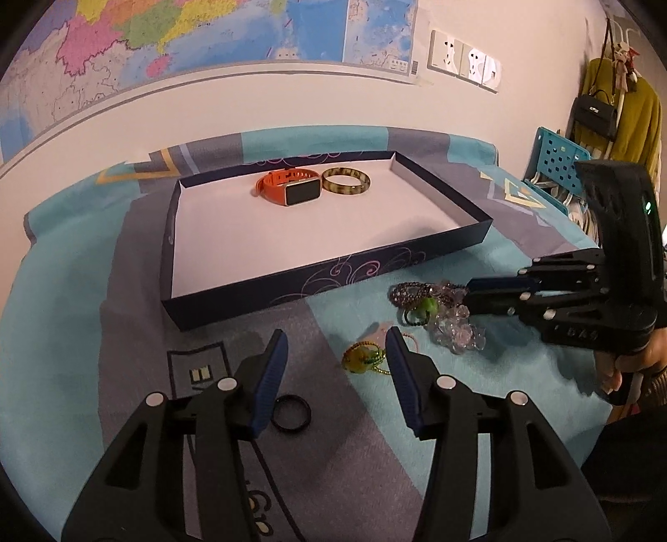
- lens-to-orange smartwatch at pixel (x=288, y=190) distance: 24.5 cm
- depth at the dark blue tray at pixel (x=325, y=271): 16.6 cm
- measured depth of the point at (x=492, y=229): 27.4 cm
- the point at (x=502, y=270) camera distance: 22.0 cm
- nearest pick (the point at (x=304, y=175), the point at (x=322, y=402)): The point at (x=322, y=402)
- the point at (x=327, y=429) observed depth: 11.6 cm
- the point at (x=437, y=299) depth (from camera): 17.3 cm
- camera range to the point at (x=388, y=69): 33.8 cm
